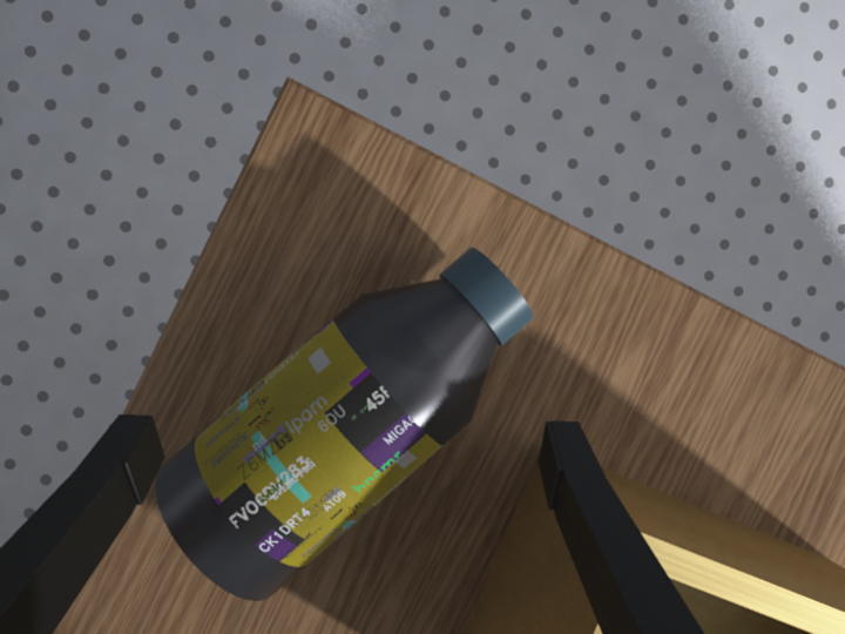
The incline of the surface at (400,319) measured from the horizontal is 44 deg.
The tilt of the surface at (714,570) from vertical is 89 deg.
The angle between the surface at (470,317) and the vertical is 60 deg.
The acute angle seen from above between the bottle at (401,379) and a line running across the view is 41 deg.
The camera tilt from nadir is 5 deg.
